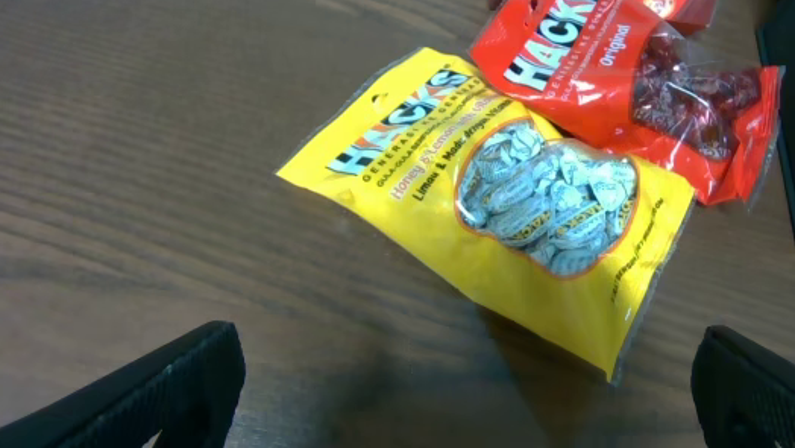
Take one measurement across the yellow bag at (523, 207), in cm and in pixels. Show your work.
Real size ≈ 16.0 cm
Edges: (347, 104), (652, 283)
Apparent size = √((652 - 347)² + (283 - 104)²) = 354 px
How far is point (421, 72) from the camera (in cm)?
24.4
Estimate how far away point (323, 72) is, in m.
0.264
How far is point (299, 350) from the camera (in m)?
0.185
